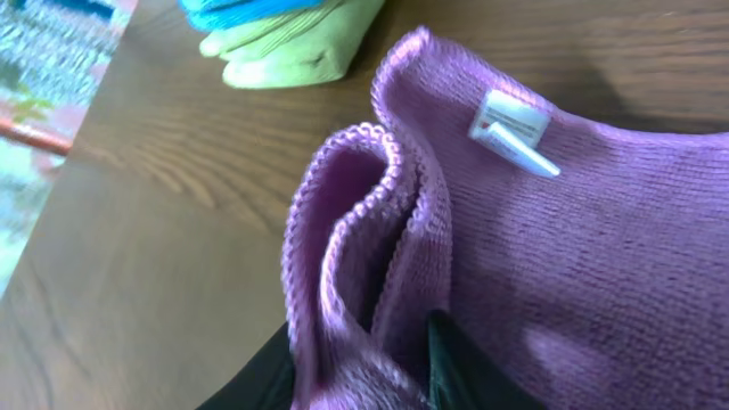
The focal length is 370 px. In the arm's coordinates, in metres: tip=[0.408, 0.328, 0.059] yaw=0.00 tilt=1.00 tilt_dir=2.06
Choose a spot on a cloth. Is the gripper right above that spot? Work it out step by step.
Cloth: at (571, 263)
Going straight down, the gripper lands at: (360, 338)
Gap right in the picture ≈ 0.046 m
Gap up in the picture ≈ 0.024 m
Picture right, in the arm's axes = (cos(yaw), sin(yaw)) = (cos(0.00), sin(0.00)) = (1.000, 0.000)
Picture up, in the arm's axes = (-sin(yaw), cos(yaw)) = (0.000, 1.000)
Move = gap right × picture right + gap up × picture up = 0.046 × (1.000, 0.000) + 0.024 × (0.000, 1.000) = (0.046, 0.024) m
Target = tip + move = (0.408, 0.328) + (0.046, 0.024) = (0.454, 0.352) m
Length of the move = √(0.046² + 0.024²) = 0.052 m
Lined up (within 0.02 m)? 0.052 ≥ 0.02, so no
